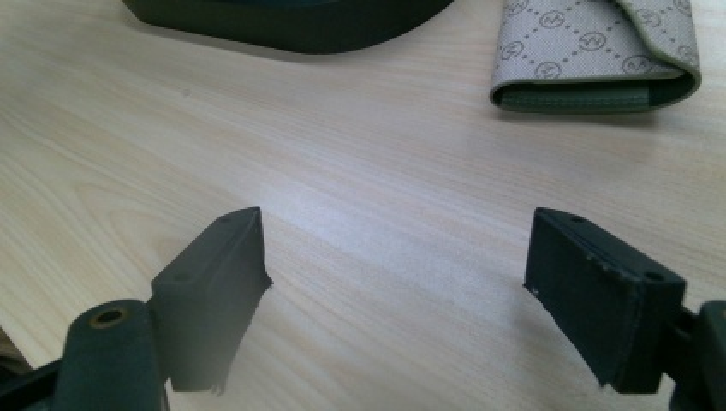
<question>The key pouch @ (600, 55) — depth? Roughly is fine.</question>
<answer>13cm.</answer>
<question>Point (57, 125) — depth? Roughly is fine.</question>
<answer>25cm.</answer>
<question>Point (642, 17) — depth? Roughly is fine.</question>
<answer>12cm.</answer>
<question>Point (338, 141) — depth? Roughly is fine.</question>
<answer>17cm.</answer>
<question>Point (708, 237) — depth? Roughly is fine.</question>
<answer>11cm.</answer>
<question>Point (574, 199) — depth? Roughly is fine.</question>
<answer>13cm.</answer>
